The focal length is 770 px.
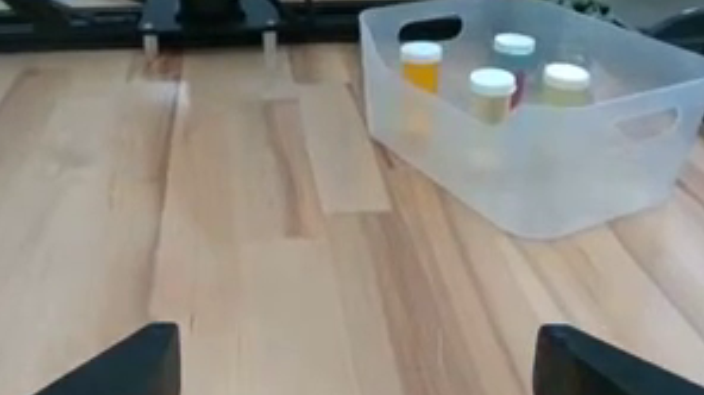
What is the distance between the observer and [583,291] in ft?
1.297

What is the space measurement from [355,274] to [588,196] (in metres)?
0.137

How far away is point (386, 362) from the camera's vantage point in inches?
13.48

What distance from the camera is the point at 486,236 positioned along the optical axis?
0.437 metres

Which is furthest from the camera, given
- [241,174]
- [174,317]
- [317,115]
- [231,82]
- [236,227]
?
[231,82]

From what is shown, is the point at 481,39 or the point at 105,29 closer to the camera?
the point at 481,39

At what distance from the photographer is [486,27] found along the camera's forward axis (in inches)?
22.91

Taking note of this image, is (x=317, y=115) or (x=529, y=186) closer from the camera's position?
(x=529, y=186)

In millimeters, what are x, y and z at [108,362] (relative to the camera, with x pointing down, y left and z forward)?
(19, 29, 88)

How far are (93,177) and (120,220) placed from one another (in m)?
0.057

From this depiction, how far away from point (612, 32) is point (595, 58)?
0.063 ft

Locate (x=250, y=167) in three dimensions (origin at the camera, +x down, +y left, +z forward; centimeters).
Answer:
(-1.9, 6.7, 50.0)

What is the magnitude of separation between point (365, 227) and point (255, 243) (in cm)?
6.4

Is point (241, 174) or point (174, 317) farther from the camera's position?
point (241, 174)

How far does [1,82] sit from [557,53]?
1.422ft

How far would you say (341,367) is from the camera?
338 millimetres

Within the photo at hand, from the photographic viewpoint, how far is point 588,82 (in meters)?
0.468

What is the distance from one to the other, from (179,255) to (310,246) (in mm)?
71

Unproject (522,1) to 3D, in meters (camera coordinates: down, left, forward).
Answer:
(-0.140, -0.120, 0.566)

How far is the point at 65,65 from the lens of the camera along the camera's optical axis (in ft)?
2.129

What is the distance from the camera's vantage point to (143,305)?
1.209 feet

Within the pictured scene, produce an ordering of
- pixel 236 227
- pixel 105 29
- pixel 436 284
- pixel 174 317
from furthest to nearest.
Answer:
1. pixel 105 29
2. pixel 236 227
3. pixel 436 284
4. pixel 174 317

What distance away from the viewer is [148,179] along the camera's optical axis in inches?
18.87
